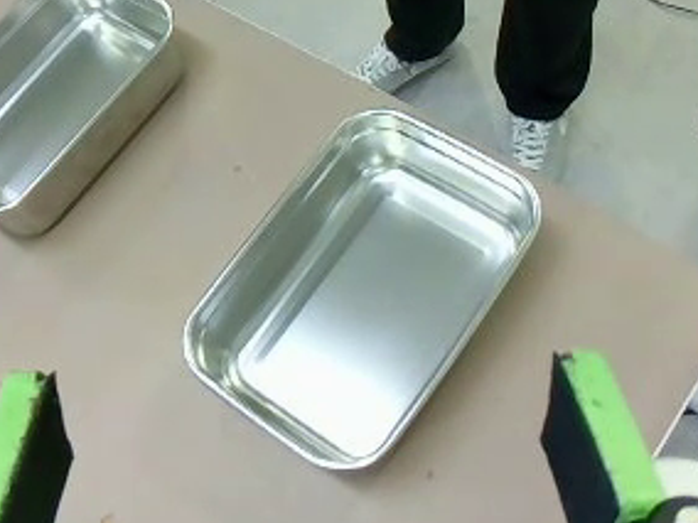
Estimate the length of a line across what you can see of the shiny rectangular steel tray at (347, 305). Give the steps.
Real size ≈ 19.1 cm
Opposite edges: (261, 423), (464, 145)
Size in the image = sqrt((464 - 261)^2 + (423 - 145)^2) = 344 px
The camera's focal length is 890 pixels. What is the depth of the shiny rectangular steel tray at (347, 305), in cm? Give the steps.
Distance from the camera = focal length * real size / size in the image = 890 * 19.1 / 344 = 49.4 cm
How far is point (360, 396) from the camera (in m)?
0.476
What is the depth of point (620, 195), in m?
1.432
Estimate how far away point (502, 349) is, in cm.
47.1
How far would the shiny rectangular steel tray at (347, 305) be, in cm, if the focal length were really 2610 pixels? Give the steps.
Distance from the camera = focal length * real size / size in the image = 2610 * 19.1 / 344 = 144.9 cm
